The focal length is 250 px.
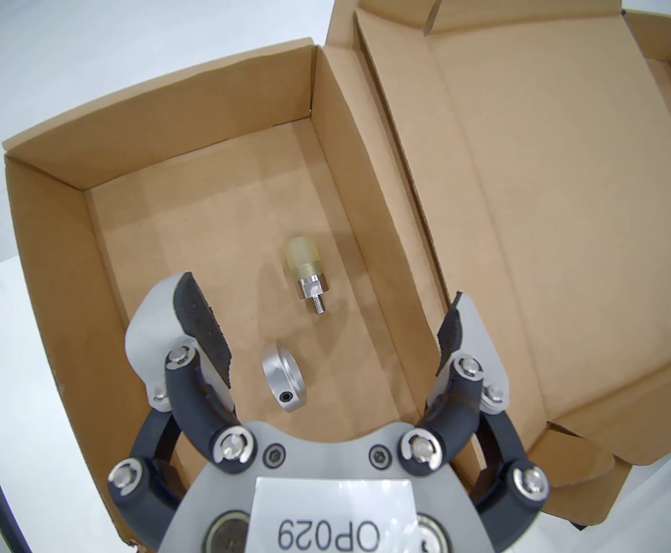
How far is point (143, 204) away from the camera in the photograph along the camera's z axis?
0.650 ft

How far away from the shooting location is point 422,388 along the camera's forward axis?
0.186 metres

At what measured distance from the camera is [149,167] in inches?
7.84

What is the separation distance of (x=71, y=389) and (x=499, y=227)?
293 millimetres

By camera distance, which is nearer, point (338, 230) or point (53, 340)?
point (53, 340)

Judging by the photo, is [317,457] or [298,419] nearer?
[317,457]

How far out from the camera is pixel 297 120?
212 mm

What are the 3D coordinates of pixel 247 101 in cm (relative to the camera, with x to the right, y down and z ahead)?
(-5.7, -13.0, 17.5)

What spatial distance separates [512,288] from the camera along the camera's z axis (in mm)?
169

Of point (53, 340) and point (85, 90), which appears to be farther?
point (85, 90)

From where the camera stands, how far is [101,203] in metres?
0.195

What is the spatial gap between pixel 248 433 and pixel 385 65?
8.03 inches

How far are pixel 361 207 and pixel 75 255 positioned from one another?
20.9 cm

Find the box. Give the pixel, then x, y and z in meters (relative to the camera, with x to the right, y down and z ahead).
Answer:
[68,220], at (-0.189, -0.045, 0.171)

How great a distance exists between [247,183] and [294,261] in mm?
80

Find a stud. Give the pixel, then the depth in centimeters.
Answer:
(306, 273), 18.6 centimeters

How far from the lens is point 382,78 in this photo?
0.149m

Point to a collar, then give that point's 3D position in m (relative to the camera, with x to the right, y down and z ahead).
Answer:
[283, 374], at (-0.028, 0.059, 0.158)

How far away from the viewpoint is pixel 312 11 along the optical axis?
0.707 feet

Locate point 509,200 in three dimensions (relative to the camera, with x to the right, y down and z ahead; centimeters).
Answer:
(13.0, -5.8, 17.3)
